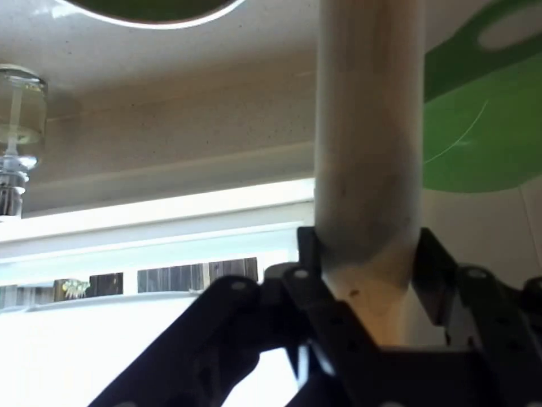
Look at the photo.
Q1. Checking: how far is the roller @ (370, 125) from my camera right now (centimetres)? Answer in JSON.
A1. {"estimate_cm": 13.4}

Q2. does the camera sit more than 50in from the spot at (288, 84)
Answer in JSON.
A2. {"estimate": false}

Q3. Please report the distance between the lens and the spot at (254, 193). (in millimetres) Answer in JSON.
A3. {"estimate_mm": 587}

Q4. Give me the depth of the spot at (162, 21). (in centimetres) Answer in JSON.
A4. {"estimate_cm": 36.5}

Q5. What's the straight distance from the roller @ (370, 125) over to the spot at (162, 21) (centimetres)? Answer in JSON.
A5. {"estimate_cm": 29.5}

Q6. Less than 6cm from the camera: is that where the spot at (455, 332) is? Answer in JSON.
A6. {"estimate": false}

